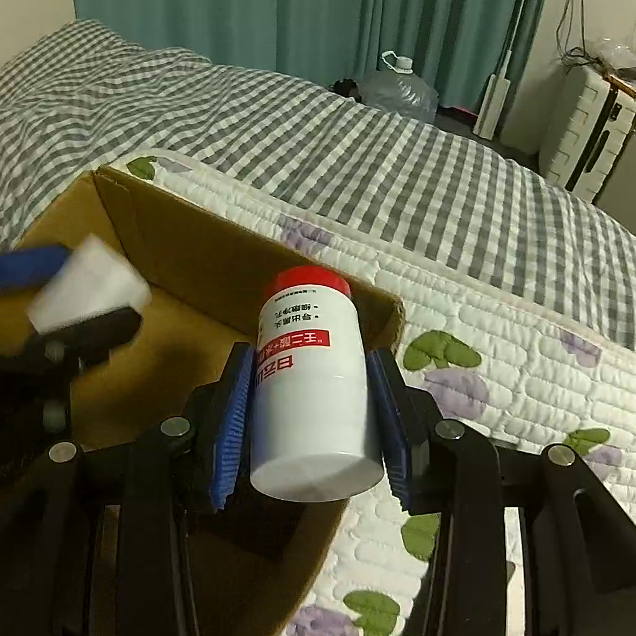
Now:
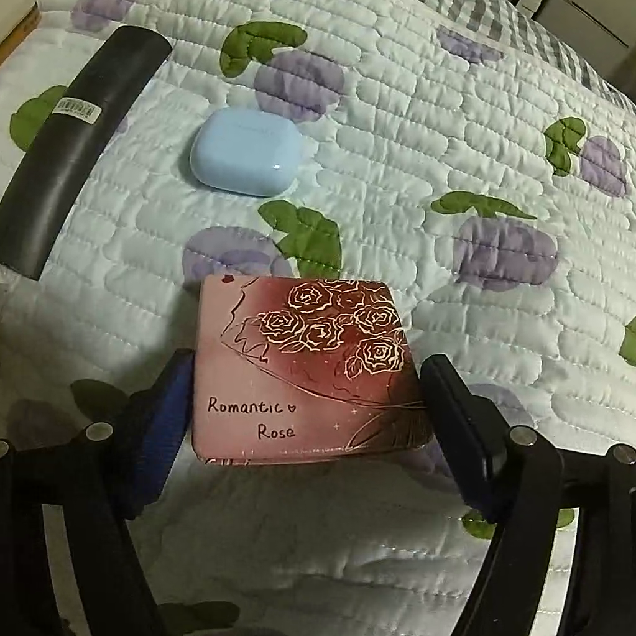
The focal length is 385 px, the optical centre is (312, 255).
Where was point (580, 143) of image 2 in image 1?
out of view
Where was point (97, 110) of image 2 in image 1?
hidden
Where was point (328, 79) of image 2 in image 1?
[614, 461]
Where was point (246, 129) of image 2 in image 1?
hidden
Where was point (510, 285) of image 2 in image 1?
out of view
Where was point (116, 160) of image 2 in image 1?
hidden
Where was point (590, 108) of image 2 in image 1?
out of view
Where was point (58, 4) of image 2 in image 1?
hidden
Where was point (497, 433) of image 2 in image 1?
on the gripper
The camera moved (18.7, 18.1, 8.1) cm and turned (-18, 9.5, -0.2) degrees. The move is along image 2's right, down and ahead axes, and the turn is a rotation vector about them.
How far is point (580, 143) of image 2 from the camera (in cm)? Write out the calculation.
In image 1: out of view, so can't triangulate
Depth ≈ 19.0 cm
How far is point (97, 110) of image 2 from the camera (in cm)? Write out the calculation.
In image 1: hidden, so can't triangulate
Depth ≈ 15.7 cm
